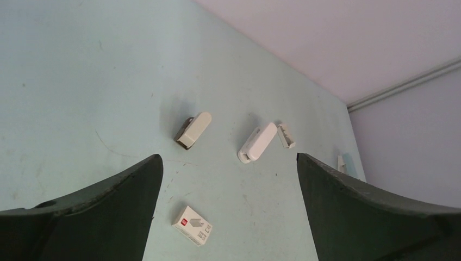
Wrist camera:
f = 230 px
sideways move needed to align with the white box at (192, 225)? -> Something like 5.5 centimetres to the left.
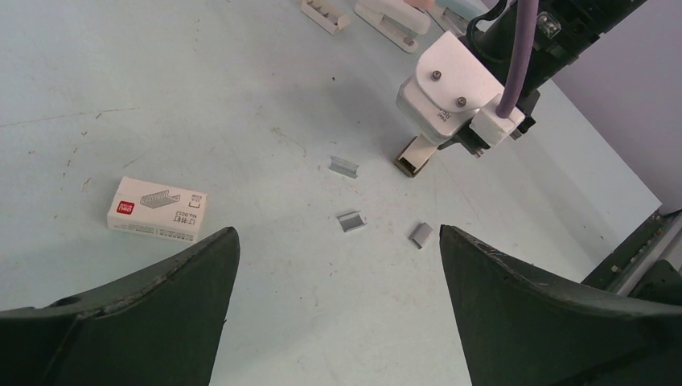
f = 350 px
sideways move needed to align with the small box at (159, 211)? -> Something like 11.8 centimetres to the left.
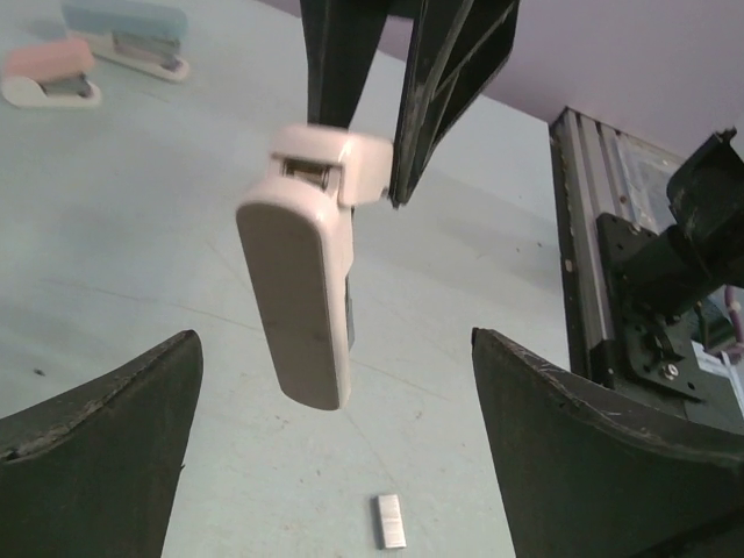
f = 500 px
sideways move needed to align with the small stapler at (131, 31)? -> Something like 17.4 centimetres to the left.
